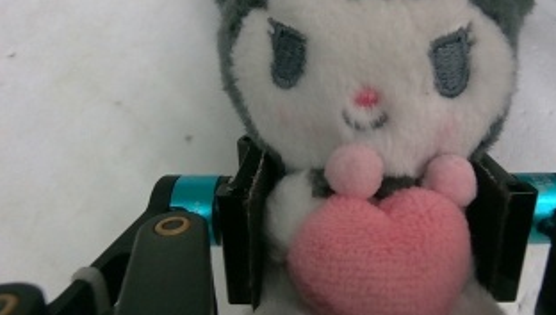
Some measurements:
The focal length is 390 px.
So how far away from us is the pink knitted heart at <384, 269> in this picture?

5.0 centimeters.

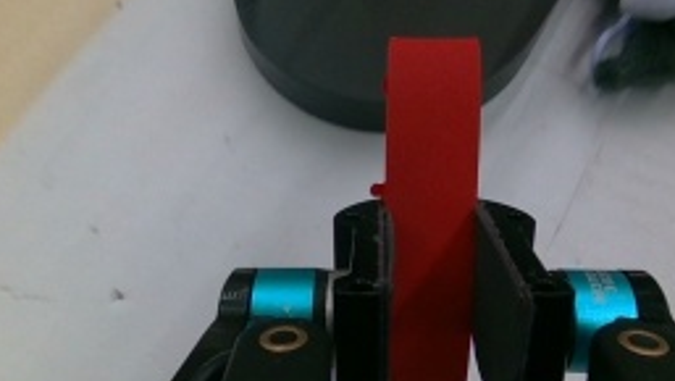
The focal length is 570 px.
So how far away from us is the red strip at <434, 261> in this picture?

9.2 centimeters.

